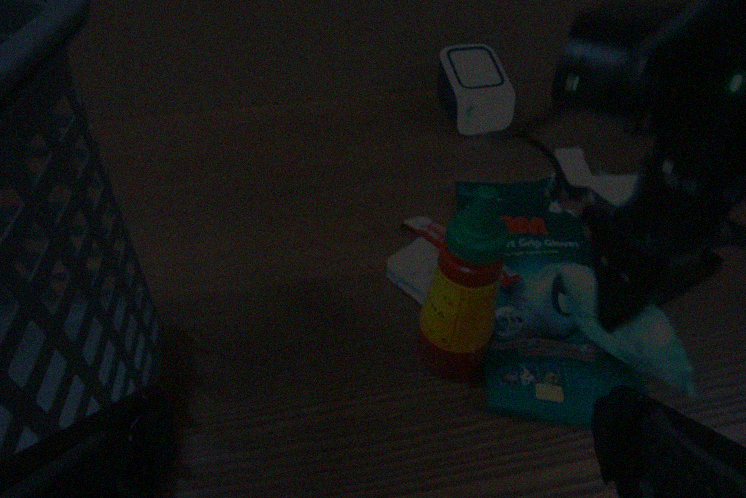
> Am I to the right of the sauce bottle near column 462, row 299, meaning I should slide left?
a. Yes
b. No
b
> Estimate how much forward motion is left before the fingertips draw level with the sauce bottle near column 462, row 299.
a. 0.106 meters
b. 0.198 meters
b
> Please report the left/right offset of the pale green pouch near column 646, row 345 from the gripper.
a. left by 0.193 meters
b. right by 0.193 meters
b
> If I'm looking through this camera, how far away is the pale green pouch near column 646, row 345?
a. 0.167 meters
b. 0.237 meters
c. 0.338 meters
c
